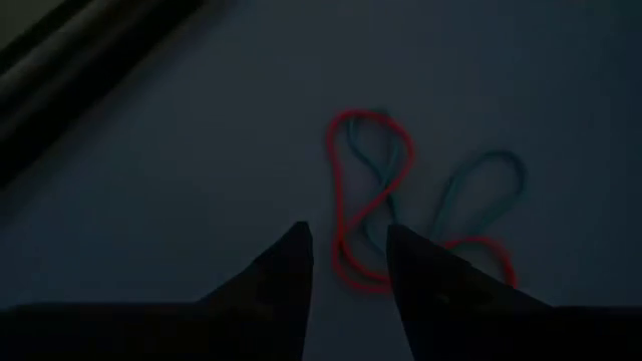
Along the viewing direction, how far away is the point at (254, 249)?
13.7 cm

From the camera, how far is the point at (67, 171)?
14.0 cm

Which is farther out, the point at (199, 154) or the point at (609, 39)?
the point at (609, 39)

From this vantage point, how far off is the point at (417, 223)?
14.5 cm

